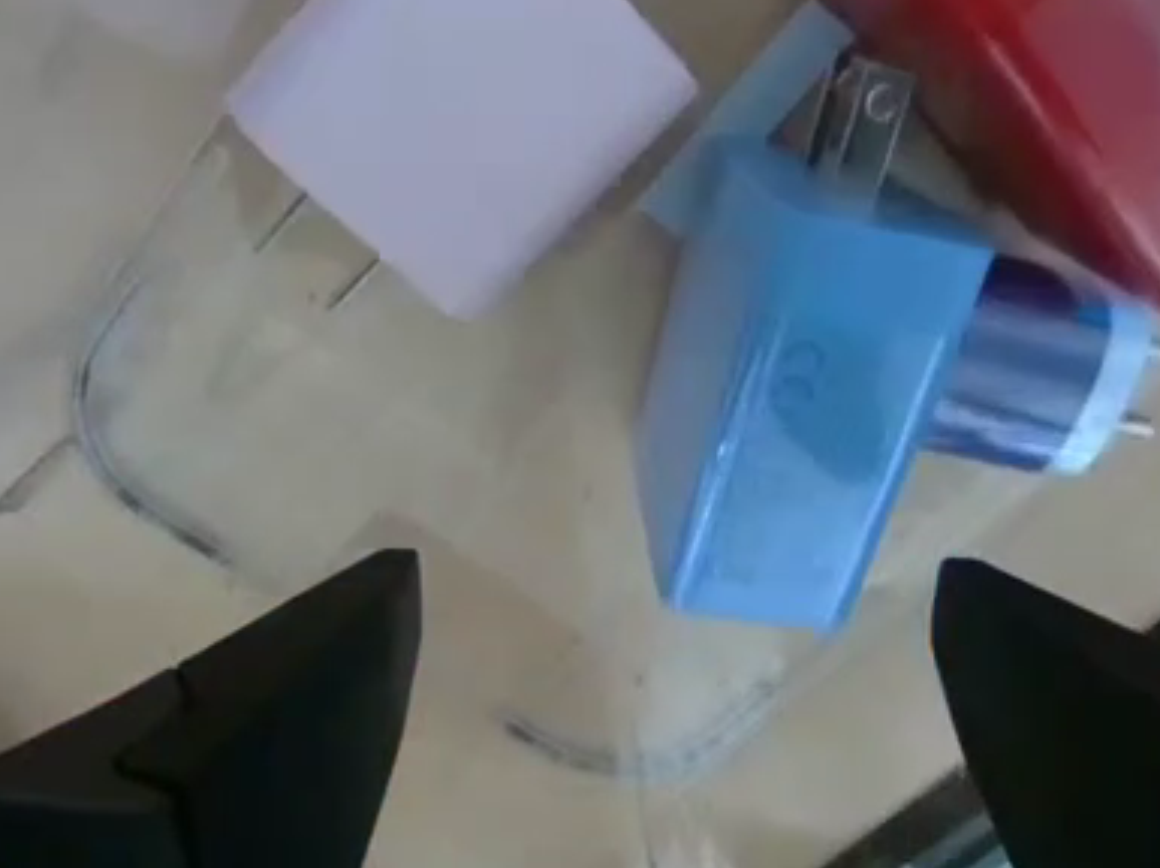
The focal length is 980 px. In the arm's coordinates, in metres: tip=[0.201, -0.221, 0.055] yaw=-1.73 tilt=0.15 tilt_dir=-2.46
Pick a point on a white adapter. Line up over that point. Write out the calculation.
White adapter: at (459, 85)
Where the gripper would land: (600, 379)
Offset right in the image ~ -0.020 m
Offset up in the image ~ 0.051 m
Image right, in the arm's axes = (cos(yaw), sin(yaw)) = (cos(-1.73), sin(-1.73)) = (-0.159, -0.987)
Image up, in the arm's axes = (-sin(yaw), cos(yaw)) = (0.987, -0.159)
Move = offset right * image right + offset up * image up = -0.020 * (-0.159, -0.987) + 0.051 * (0.987, -0.159) = (0.054, 0.012) m
Goal = tip + move = (0.201, -0.221) + (0.054, 0.012) = (0.255, -0.209) m
Length of the move = sqrt(0.054**2 + 0.012**2) = 0.055 m
Lined up before moving (within 0.02 m)? 0.055 >= 0.02, so no
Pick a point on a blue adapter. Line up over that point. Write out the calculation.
Blue adapter: at (784, 417)
Where the gripper would land: (600, 379)
Offset right in the image ~ 0.016 m
Offset up in the image ~ 0.016 m (measured in the arm's xy plane; from this camera angle, the point appears below the landing spot)
Image right, in the arm's axes = (cos(yaw), sin(yaw)) = (cos(-1.73), sin(-1.73)) = (-0.159, -0.987)
Image up, in the arm's axes = (-sin(yaw), cos(yaw)) = (0.987, -0.159)
Move = offset right * image right + offset up * image up = 0.016 * (-0.159, -0.987) + 0.016 * (0.987, -0.159) = (0.013, -0.018) m
Goal = tip + move = (0.201, -0.221) + (0.013, -0.018) = (0.214, -0.239) m
Length of the move = sqrt(0.013**2 + (-0.018)**2) = 0.022 m
Lined up before moving (within 0.02 m)? 0.022 >= 0.02, so no
